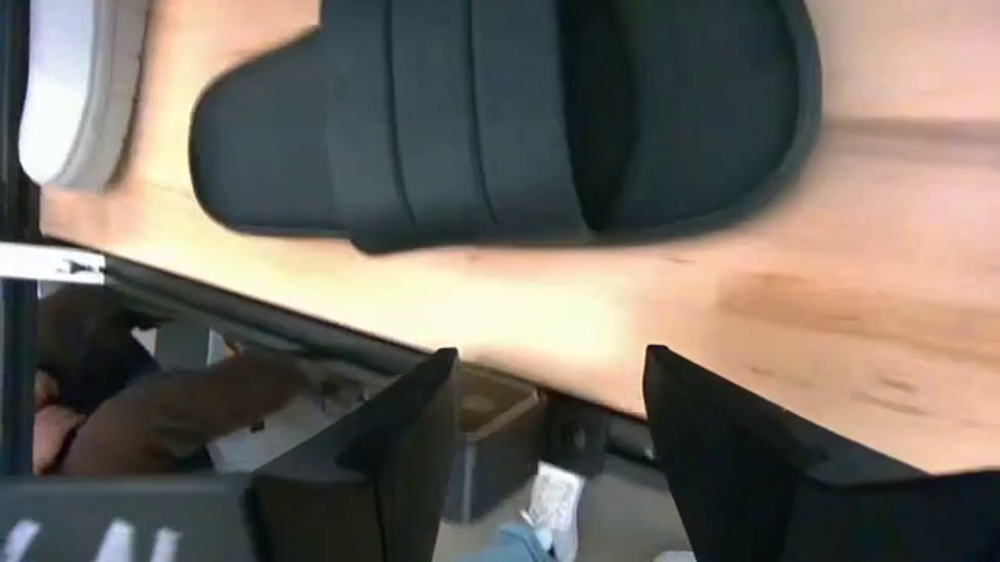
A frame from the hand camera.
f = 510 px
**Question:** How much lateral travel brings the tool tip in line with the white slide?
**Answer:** 24.4 cm left

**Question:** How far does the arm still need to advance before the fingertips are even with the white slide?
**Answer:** 21.1 cm

